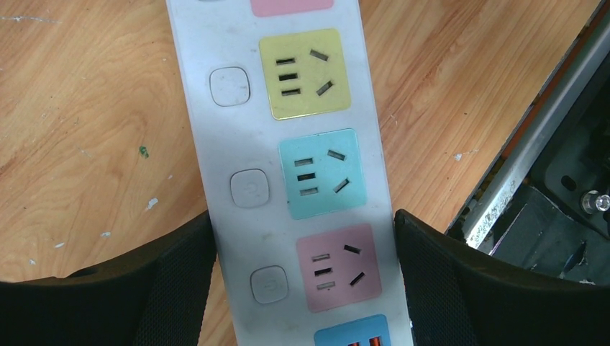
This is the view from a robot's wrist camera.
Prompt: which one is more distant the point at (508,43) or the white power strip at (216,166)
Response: The point at (508,43).

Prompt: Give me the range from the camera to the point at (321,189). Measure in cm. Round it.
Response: 13cm.

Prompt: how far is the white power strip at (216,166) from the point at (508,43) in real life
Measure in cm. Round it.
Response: 17cm.

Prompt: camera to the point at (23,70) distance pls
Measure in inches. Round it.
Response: 6in.

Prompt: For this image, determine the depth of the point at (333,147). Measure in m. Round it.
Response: 0.13m.

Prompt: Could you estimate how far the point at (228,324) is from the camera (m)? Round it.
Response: 0.16m.

